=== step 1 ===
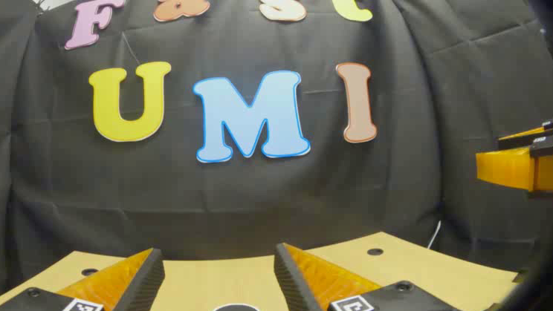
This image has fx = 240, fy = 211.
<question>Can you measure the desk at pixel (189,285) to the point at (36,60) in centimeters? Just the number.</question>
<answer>82.4</answer>
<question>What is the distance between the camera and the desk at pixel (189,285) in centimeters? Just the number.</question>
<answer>35.7</answer>
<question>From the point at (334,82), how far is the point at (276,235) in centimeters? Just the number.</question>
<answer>45.8</answer>
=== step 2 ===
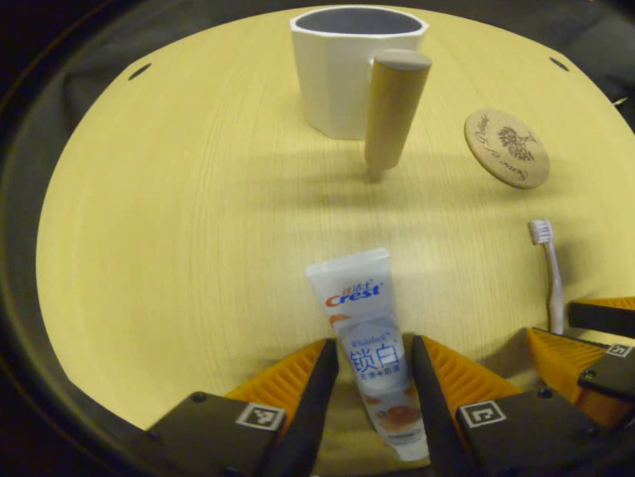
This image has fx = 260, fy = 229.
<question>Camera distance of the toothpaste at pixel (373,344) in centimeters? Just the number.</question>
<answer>13.5</answer>
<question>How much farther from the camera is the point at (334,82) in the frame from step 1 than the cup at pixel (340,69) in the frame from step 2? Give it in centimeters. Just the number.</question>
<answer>46.5</answer>
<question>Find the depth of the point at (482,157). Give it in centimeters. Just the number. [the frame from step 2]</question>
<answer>16.4</answer>
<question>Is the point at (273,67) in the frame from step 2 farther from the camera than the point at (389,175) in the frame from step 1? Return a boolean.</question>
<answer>False</answer>
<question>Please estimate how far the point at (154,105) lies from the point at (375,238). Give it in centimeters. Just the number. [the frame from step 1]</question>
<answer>68.8</answer>
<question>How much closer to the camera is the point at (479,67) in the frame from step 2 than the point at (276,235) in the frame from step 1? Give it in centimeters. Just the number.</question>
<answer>35.9</answer>
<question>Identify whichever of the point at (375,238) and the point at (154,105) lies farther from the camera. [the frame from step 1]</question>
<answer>point at (375,238)</answer>
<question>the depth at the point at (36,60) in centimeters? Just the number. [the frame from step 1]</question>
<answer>37.9</answer>
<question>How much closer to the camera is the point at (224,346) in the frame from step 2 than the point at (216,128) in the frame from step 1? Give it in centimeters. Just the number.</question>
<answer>35.4</answer>
